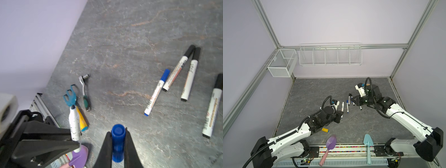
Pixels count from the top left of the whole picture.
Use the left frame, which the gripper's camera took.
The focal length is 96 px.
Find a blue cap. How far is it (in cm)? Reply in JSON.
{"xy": [117, 148], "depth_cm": 8.4}
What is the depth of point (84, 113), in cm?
39.2
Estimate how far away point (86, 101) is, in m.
0.378
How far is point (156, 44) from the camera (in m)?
0.315
